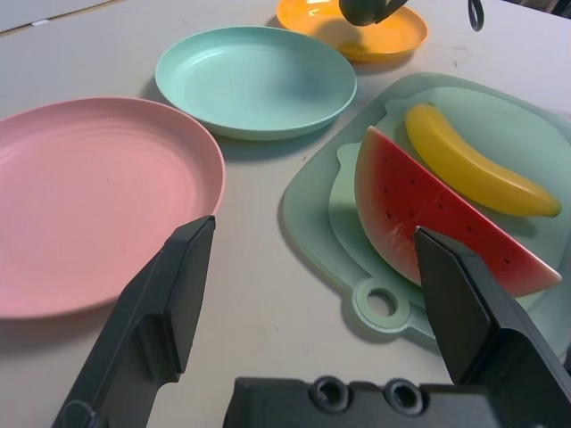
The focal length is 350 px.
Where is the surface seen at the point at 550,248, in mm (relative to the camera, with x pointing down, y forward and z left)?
(25, 260, -198)

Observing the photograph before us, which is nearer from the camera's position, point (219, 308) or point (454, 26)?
point (219, 308)

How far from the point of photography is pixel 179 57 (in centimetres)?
37.2

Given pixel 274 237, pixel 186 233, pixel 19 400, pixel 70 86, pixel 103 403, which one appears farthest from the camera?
pixel 70 86

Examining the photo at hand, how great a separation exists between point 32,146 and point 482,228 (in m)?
0.319

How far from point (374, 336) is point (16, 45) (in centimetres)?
47.8

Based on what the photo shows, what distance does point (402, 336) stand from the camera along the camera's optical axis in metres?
0.210

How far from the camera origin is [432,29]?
0.518 metres

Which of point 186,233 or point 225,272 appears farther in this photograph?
point 225,272

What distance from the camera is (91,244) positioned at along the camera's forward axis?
233 millimetres

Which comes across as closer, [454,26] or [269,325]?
[269,325]

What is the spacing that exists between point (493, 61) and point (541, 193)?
295mm

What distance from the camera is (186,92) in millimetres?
352

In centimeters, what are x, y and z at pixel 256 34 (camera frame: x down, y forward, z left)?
(-21.2, 41.1, 3.2)

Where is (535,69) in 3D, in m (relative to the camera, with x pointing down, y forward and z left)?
(-0.191, 0.459, -0.330)

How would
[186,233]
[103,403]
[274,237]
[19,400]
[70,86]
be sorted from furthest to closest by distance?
[70,86] > [274,237] > [19,400] > [186,233] > [103,403]

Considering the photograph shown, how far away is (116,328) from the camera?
75 millimetres

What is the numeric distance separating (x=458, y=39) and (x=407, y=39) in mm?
88

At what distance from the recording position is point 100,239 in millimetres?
236

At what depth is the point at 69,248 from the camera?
23.0 centimetres

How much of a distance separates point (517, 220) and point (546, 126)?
16.7 centimetres

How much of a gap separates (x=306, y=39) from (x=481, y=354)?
404mm

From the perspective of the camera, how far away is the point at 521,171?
12.53 inches
